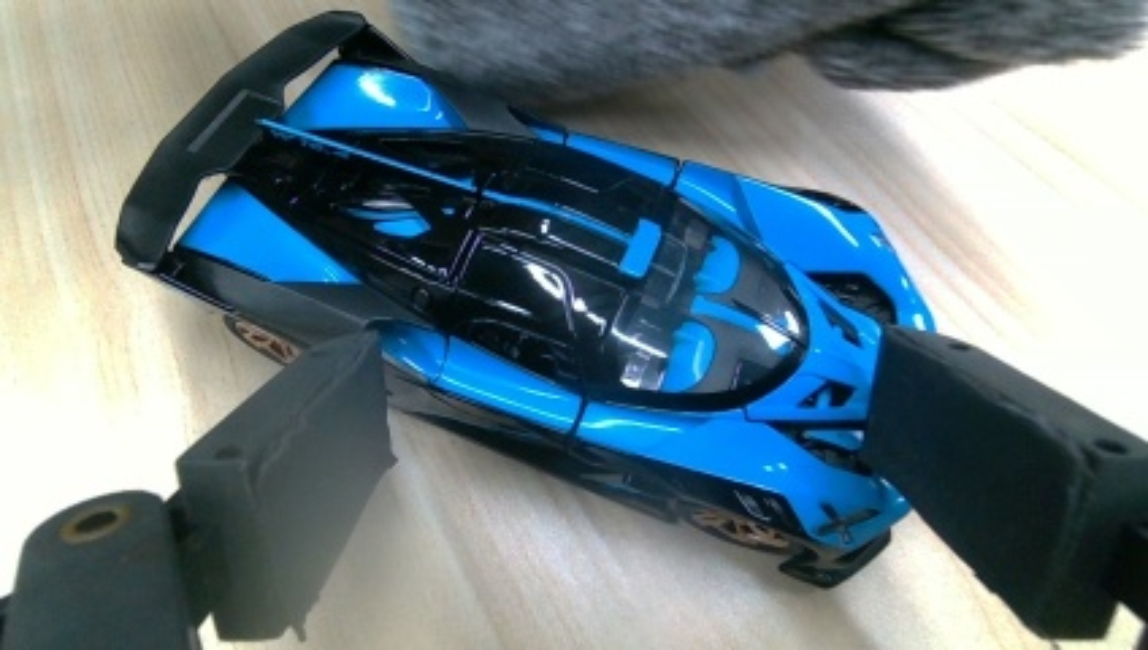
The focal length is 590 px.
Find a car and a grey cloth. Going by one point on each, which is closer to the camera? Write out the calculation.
Car: pixel (626, 304), depth ≈ 9.6 cm
Grey cloth: pixel (540, 50), depth ≈ 12.1 cm
Comparison: 9.6 < 12.1
Closer to the camera: car
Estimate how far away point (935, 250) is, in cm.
14.0
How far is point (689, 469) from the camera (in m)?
0.089
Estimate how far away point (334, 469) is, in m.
0.072
